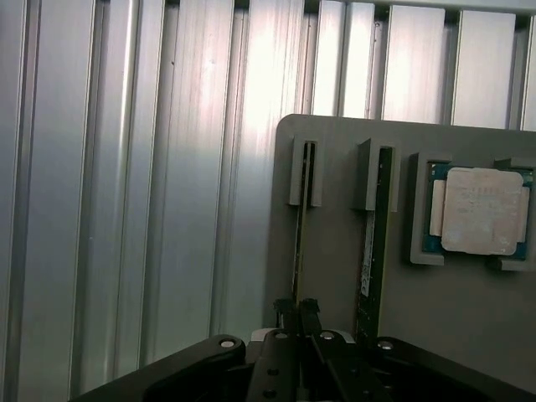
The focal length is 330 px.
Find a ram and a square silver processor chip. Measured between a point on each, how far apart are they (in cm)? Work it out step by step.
Ram: pixel (303, 209), depth: about 17.2 cm
Square silver processor chip: pixel (481, 209), depth: about 16.6 cm
Difference in the image plane: about 9.0 cm
Depth difference = 17.2 - 16.6 = 0.6 cm
Straight-line distance = sqrt(difference in the image plane^2 + depth difference^2) = sqrt(9.0^2 + 0.6^2) = 9.0 cm
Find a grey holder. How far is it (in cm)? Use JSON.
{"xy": [315, 184], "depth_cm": 16.6}
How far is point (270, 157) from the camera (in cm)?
18.7
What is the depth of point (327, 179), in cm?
18.1
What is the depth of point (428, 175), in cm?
17.1
